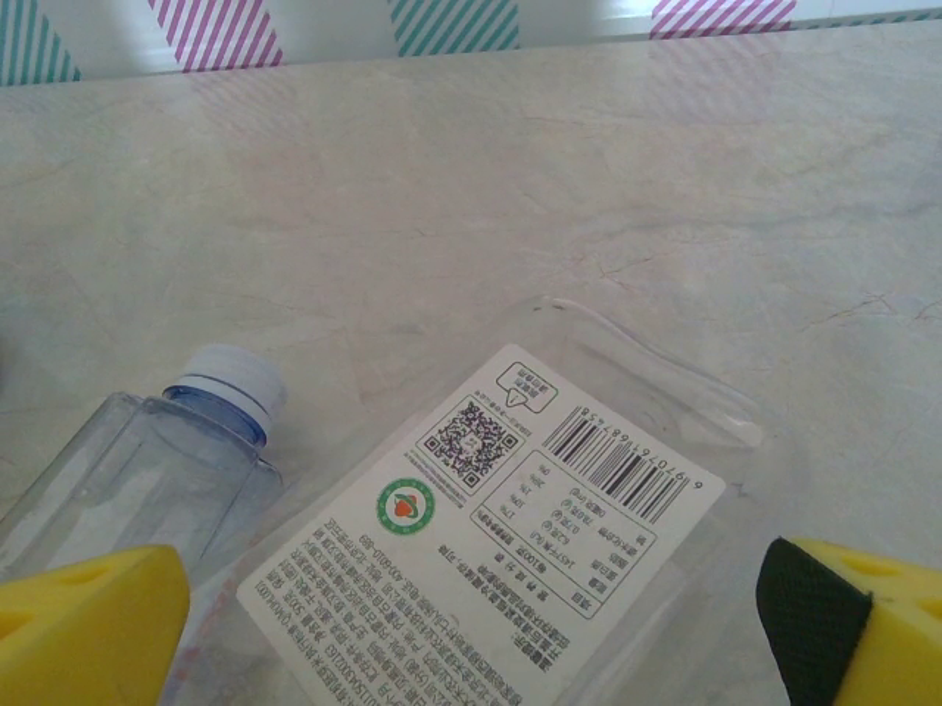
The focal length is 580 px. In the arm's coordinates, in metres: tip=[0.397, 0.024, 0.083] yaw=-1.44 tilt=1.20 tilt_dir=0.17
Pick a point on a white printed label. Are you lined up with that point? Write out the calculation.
White printed label: at (501, 559)
Spot straight below the gripper: (486, 616)
Offset right in the picture ~ 0.003 m
Offset up in the picture ~ 0.011 m
Picture right, in the arm's axes = (cos(yaw), sin(yaw)) = (cos(-1.44), sin(-1.44)) = (0.130, -0.991)
Picture up, in the arm's axes = (-sin(yaw), cos(yaw)) = (0.991, 0.130)
Move = offset right * picture right + offset up * picture up = 0.003 * (0.130, -0.991) + 0.011 * (0.991, 0.130) = (0.011, -0.002) m
New position = tip + move = (0.397, 0.024) + (0.011, -0.002) = (0.408, 0.022) m
Distance to move = sqrt(0.011**2 + (-0.002)**2) = 0.011 m
Lined up (within 0.02 m)? 0.011 < 0.02, so yes
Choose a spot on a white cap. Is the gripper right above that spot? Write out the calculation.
White cap: at (236, 383)
Spot straight below the gripper: (486, 616)
Offset right in the picture ~ -0.072 m
Offset up in the picture ~ 0.071 m
Picture right, in the arm's axes = (cos(yaw), sin(yaw)) = (cos(-1.44), sin(-1.44)) = (0.130, -0.991)
Picture up, in the arm's axes = (-sin(yaw), cos(yaw)) = (0.991, 0.130)
Move = offset right * picture right + offset up * picture up = -0.072 * (0.130, -0.991) + 0.071 * (0.991, 0.130) = (0.061, 0.081) m
New position = tip + move = (0.397, 0.024) + (0.061, 0.081) = (0.458, 0.105) m
Distance to move = sqrt(0.061**2 + 0.081**2) = 0.101 m
Lined up (within 0.02 m)? 0.101 >= 0.02, so no
